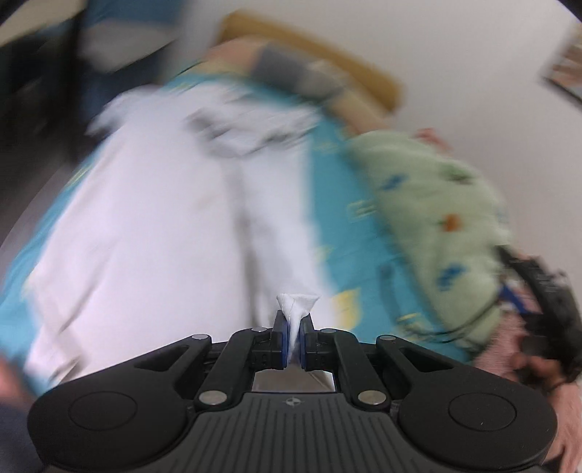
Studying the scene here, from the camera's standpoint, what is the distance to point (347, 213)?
0.496 meters

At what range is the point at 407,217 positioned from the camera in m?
0.510

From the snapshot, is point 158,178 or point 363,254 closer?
point 158,178

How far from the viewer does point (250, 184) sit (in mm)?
400

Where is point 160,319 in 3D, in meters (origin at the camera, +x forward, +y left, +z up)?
(0.242, 0.133, -0.069)

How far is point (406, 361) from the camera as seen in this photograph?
74 mm

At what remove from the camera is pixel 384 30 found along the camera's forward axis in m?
0.836

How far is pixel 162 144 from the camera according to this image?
37.0 centimetres

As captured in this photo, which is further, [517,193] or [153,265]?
[517,193]

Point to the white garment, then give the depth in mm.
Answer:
(153, 225), 295 mm

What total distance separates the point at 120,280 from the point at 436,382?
0.288 meters

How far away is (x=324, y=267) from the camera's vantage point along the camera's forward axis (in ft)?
1.241

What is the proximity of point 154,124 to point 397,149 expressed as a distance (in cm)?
49.1

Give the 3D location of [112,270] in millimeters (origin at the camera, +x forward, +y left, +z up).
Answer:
(246, 195, -22)

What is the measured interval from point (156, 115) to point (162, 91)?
0.085 m

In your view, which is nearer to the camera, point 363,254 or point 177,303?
point 177,303

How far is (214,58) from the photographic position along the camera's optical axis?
23.67 inches

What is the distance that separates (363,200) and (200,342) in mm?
515
